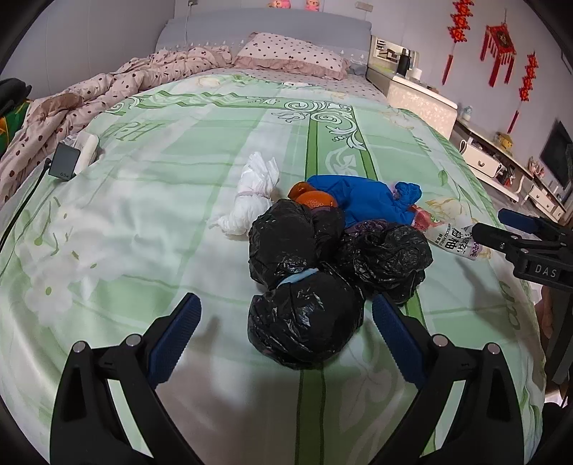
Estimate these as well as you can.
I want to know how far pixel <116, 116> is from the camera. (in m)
That's 0.388 m.
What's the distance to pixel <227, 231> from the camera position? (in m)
0.187 m.
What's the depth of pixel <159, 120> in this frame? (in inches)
It's about 14.1 in away.
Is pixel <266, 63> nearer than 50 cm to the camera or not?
no
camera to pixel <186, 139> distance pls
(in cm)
I'd say 30.3 cm.
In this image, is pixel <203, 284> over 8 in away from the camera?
no
